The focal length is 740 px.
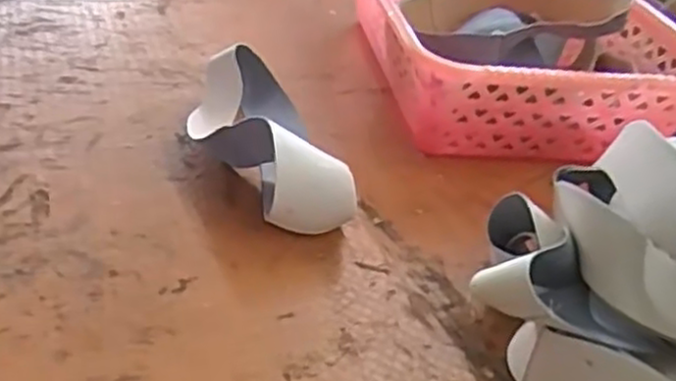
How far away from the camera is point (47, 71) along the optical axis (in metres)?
0.754

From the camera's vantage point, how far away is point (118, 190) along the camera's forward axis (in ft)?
2.011

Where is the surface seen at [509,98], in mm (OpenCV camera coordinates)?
(155, -84, 685)

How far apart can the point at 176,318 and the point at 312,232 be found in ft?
0.444

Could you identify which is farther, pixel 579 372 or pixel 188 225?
pixel 188 225

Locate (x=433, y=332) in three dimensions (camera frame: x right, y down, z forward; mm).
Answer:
(68, 102, 548)

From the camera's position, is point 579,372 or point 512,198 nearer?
point 579,372

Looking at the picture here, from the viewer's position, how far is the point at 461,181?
0.717 m

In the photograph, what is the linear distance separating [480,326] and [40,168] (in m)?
0.383

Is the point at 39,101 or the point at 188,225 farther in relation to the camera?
the point at 39,101

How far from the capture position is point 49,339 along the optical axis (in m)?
0.481

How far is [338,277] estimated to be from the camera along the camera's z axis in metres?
0.577

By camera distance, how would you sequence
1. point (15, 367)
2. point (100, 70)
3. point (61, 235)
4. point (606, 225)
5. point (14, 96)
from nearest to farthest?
point (15, 367) → point (606, 225) → point (61, 235) → point (14, 96) → point (100, 70)

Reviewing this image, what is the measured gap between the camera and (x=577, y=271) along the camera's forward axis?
0.508m

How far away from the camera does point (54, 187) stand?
604 mm

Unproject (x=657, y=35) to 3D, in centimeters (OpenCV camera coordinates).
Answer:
(33.4, -16.3, 80.0)

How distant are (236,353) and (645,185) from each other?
0.974 ft

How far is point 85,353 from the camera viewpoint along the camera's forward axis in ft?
1.565

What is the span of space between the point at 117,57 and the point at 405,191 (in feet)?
1.194

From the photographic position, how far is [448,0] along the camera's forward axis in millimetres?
818

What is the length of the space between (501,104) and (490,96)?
0.017 m

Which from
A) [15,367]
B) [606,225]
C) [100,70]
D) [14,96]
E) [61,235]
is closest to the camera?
[15,367]

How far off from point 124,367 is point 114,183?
0.654 ft
